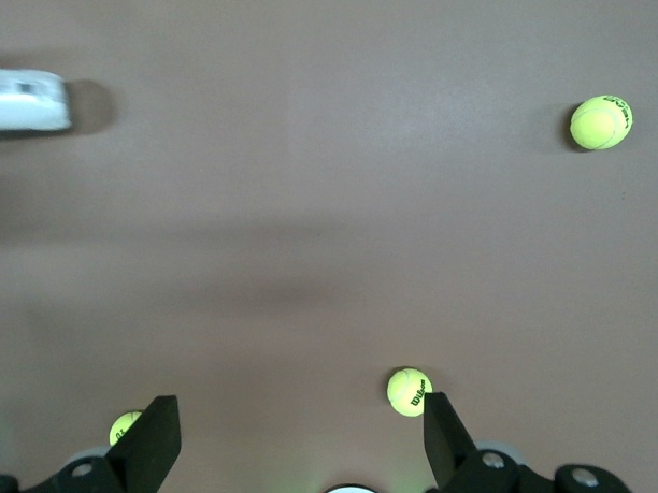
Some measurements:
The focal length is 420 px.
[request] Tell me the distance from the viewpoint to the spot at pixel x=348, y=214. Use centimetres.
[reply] 61.7 centimetres.
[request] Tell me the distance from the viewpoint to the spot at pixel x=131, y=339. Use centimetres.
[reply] 69.0 centimetres.
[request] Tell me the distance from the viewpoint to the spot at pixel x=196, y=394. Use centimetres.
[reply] 70.2 centimetres.
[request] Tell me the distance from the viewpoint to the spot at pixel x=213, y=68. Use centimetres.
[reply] 58.8 centimetres.
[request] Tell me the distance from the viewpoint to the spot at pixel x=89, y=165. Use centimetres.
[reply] 63.2 centimetres.
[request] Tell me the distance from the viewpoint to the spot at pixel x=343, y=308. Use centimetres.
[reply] 64.9 centimetres.
